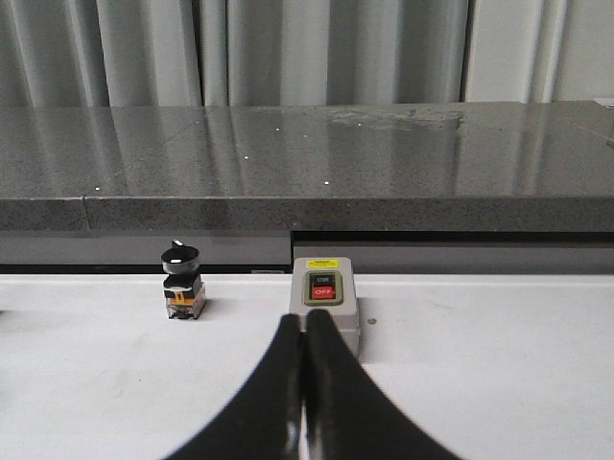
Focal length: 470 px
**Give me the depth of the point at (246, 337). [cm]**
43

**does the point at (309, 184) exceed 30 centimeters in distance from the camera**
yes

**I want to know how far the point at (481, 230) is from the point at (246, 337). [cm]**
27

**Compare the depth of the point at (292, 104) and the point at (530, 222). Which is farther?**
point at (292, 104)

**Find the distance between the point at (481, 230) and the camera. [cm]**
50

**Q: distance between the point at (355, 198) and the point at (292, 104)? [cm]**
72

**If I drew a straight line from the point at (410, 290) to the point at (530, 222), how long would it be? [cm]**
14

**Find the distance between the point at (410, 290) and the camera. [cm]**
50

